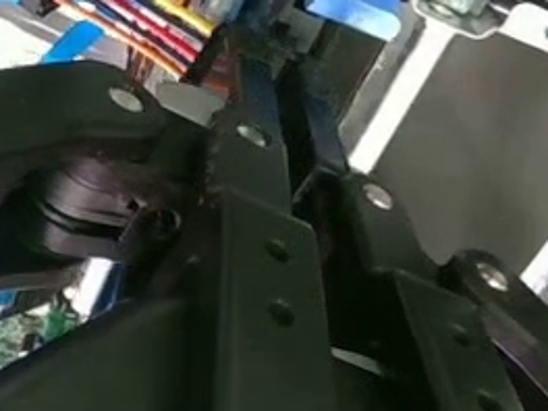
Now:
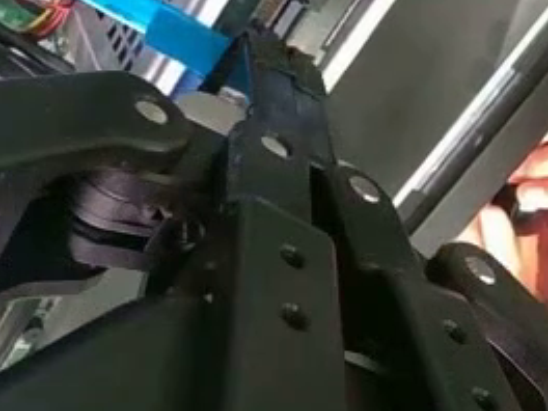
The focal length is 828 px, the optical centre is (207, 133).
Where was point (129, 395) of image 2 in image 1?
on the gripper
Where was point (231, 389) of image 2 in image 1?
on the gripper
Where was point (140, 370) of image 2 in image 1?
on the gripper
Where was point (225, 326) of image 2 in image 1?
on the gripper
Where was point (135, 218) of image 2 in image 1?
moved
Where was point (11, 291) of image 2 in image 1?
on the gripper
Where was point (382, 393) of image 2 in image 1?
on the gripper
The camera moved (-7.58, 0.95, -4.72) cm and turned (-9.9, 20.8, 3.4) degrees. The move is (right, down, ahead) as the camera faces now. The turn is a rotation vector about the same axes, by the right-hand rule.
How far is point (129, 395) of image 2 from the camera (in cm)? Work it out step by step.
Match in image 1: it moves with the camera, so can't triangulate
Depth ~ 7.3 cm
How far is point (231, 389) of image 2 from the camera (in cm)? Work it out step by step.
Match in image 1: it moves with the camera, so can't triangulate
Depth ~ 6.9 cm
